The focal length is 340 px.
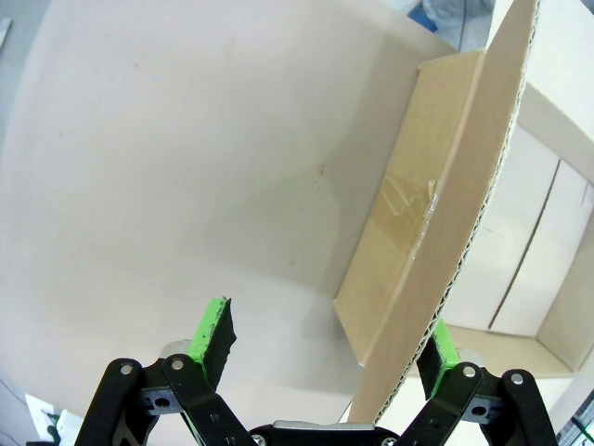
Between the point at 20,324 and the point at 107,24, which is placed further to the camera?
the point at 20,324

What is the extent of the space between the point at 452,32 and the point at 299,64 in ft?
0.525

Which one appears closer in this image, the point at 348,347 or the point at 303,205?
the point at 303,205

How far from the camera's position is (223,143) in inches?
10.99

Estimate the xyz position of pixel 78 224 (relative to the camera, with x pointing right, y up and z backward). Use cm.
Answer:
(-21.3, 0.3, -28.1)

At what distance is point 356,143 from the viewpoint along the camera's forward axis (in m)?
0.293

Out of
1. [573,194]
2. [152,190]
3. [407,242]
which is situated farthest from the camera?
[573,194]

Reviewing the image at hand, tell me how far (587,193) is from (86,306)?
646 millimetres

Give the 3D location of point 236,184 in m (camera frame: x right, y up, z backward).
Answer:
(-0.054, 0.038, -0.291)

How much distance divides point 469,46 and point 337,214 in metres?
0.219

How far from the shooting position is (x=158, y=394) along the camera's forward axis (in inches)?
3.61

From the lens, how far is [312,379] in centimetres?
36.8

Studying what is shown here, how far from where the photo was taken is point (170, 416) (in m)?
0.363

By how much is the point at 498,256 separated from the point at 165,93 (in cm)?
39.0

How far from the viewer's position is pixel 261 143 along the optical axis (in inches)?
11.14

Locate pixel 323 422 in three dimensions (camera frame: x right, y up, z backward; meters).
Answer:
(0.035, -0.257, -0.395)

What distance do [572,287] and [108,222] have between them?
0.581 meters

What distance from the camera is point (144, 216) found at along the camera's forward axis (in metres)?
0.288

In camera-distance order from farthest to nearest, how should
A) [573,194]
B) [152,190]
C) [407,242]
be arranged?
[573,194]
[152,190]
[407,242]

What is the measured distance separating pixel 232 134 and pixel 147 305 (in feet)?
0.622

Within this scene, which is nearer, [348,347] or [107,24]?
[107,24]

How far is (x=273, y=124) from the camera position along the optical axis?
279 mm

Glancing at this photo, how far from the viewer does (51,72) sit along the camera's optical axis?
0.234m
